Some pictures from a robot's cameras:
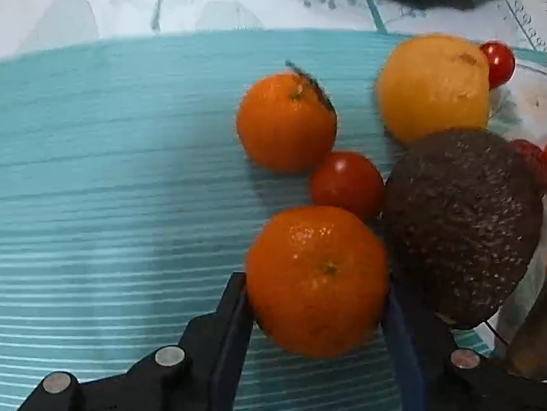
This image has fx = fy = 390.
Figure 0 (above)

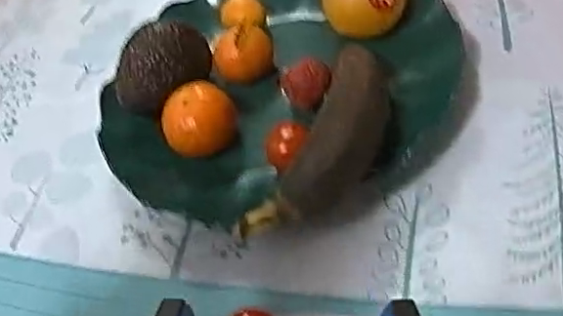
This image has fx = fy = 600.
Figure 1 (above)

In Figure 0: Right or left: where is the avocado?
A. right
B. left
A
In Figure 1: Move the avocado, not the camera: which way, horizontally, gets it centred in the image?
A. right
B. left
A
